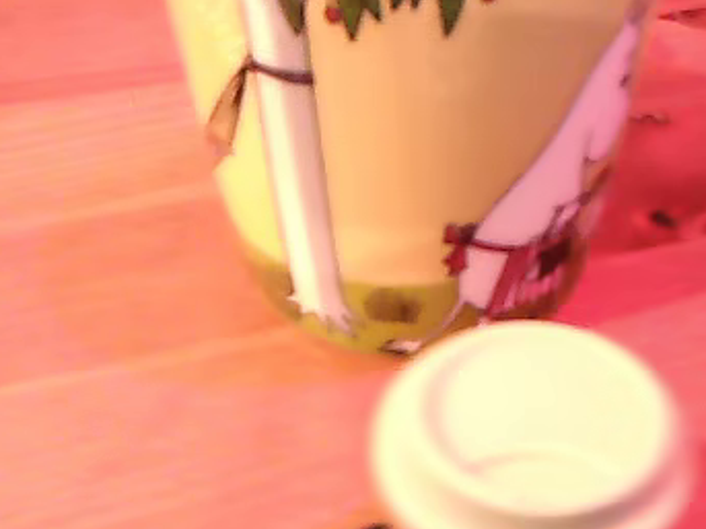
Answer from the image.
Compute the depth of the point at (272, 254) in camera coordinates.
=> 162 mm
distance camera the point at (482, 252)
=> 149 mm
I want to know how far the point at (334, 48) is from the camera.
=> 125 mm
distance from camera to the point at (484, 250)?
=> 149 mm
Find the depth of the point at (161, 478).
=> 151 mm
